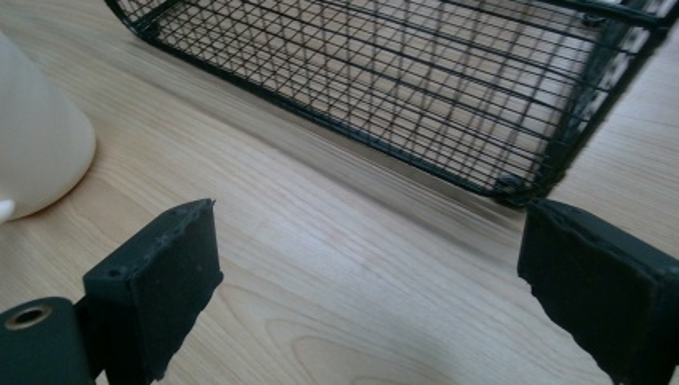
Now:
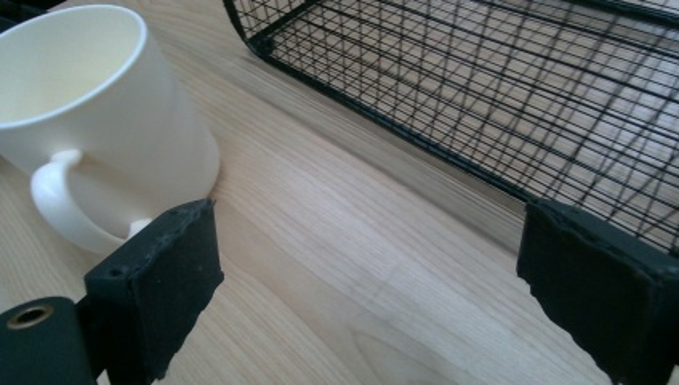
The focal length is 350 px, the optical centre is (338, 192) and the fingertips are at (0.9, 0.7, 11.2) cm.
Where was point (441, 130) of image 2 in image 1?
[344, 109]
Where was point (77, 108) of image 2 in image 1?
out of view
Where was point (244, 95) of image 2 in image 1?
[127, 78]
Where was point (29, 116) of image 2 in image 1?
out of view
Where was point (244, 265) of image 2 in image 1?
[117, 237]
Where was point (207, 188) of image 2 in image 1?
[82, 169]
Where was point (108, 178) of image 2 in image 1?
out of view
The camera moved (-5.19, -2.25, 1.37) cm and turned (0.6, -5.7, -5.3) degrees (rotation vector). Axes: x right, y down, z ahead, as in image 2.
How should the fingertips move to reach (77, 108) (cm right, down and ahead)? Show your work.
In image 1: out of view, so can't triangulate
Depth ≈ 12.6 cm
Right of the camera = (x − centre x) × depth ÷ focal length = (77 − 338) × 12.6 ÷ 350 = -9.4 cm
Down from the camera = (y − centre y) × depth ÷ focal length = (108 − 192) × 12.6 ÷ 350 = -3.0 cm
From the fingertips = (right, down, depth) − fingertips = (-9.4, -3.0, 12.6) − (0.9, 0.7, 11.2) = (-10.3, -3.7, 1.4) cm
Would closing now pinch that exact spot? no
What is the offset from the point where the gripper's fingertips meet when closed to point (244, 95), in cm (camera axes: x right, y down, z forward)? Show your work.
In image 1: (127, 78)
Lens distortion: small
Without the rotation = (127, 78) rotated by (-0.6, 5.7, 5.3) degrees = (183, 71)
Parallax in x = 183 − 244 = -61 px
Pixels from centre = 183 − 338 = -155 px
Depth = (focal length × move right − pixels from centre × move ahead) ÷ parallax = (350 × (-5.19) − (-155) × 1.37) ÷ (-61) = (-1816.5 − (-212.35)) ÷ (-61) = -1604.15 ÷ (-61) = 26.3 cm
Right of the camera = (x − centre x) × depth ÷ focal length = (244 − 338) × 26.3 ÷ 350 = -7.1 cm
Down from the camera = (y − centre y) × depth ÷ focal length = (95 − 192) × 26.3 ÷ 350 = -7.3 cm
From the fingertips = (right, down, depth) − fingertips = (-7.1, -7.3, 26.3) − (0.9, 0.7, 11.2) = (-8.0, -8.0, 15.1) cm
Would closing now pinch that exact spot? no
